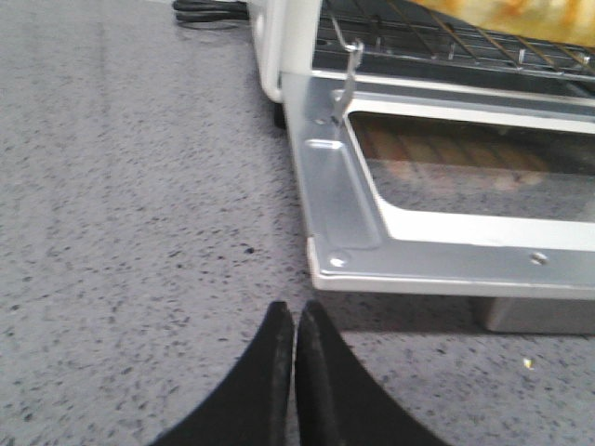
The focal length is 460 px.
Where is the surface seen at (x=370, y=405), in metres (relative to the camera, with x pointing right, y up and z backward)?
(0.011, -0.031, -0.070)

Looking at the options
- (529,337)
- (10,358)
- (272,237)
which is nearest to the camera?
(10,358)

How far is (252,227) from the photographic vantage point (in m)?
0.215

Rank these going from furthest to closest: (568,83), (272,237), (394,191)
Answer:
(568,83) → (394,191) → (272,237)

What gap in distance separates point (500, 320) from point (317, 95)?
0.144 m

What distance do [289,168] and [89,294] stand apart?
12.7 cm

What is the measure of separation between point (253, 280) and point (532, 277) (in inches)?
4.05

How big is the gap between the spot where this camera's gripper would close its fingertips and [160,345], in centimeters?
6.5

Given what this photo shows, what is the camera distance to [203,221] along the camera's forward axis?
0.214m

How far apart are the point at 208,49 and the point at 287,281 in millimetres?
288

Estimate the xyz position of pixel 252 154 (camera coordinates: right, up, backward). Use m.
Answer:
(-0.027, 0.029, -0.269)

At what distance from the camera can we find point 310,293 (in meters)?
0.186

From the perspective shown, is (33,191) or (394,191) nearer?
(33,191)

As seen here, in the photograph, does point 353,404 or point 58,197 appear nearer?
point 353,404

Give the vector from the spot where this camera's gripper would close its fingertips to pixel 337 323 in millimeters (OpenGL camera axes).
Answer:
(16, -12, -59)

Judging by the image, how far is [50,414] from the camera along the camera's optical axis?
136mm

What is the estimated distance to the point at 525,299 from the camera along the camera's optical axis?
167mm

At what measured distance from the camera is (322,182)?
0.187 m

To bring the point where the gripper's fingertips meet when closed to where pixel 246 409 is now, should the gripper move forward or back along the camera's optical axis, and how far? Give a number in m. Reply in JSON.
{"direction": "back", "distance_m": 0.048}

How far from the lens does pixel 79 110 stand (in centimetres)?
29.0

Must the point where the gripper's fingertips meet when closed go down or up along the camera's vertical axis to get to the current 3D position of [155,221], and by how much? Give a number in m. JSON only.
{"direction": "up", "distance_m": 0.025}

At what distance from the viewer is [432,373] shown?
0.162 meters

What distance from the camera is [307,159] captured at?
200 millimetres

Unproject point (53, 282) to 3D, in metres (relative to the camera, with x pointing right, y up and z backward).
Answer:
(-0.093, -0.030, -0.176)

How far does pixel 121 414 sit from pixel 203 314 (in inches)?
1.70

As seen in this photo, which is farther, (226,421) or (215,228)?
(215,228)

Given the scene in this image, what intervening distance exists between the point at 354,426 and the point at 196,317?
0.116 meters
